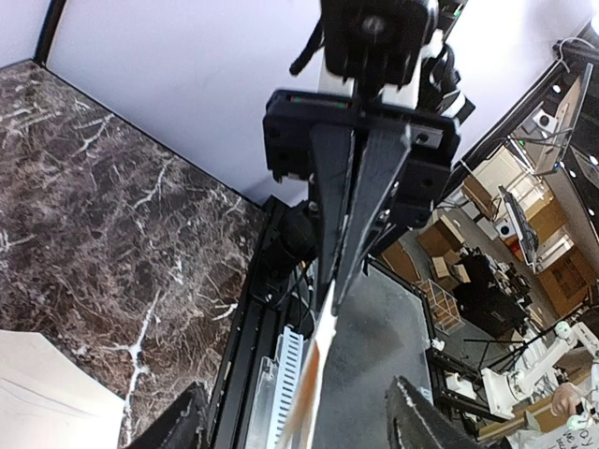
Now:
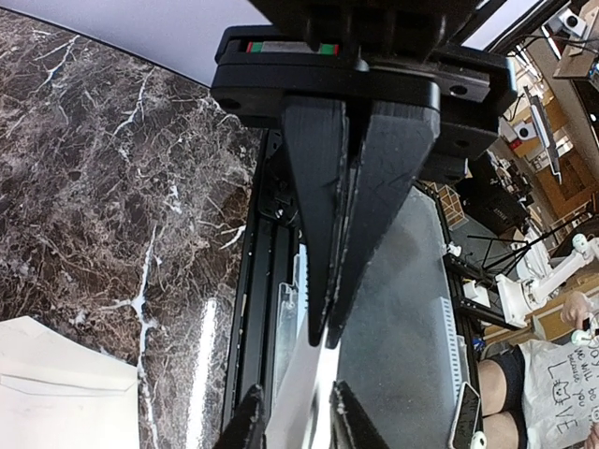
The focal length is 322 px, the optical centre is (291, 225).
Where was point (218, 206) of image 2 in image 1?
[215, 284]
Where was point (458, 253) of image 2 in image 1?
[441, 348]
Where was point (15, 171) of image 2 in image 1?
[46, 218]
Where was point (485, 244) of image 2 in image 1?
[481, 347]
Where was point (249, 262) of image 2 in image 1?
[237, 335]
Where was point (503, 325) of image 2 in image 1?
[487, 416]
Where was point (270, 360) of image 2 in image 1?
[245, 421]
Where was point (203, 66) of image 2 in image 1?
[215, 161]
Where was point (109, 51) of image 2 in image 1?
[137, 135]
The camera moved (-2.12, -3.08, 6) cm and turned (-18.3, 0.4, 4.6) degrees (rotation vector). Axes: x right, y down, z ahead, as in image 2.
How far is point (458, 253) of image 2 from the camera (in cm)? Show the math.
Match in image 1: (441, 348)
Lens distortion: too large to triangulate
Depth ≈ 73.0 cm
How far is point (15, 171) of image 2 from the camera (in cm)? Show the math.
Match in image 1: (46, 218)
Lens distortion: too large to triangulate
Depth ≈ 28.3 cm
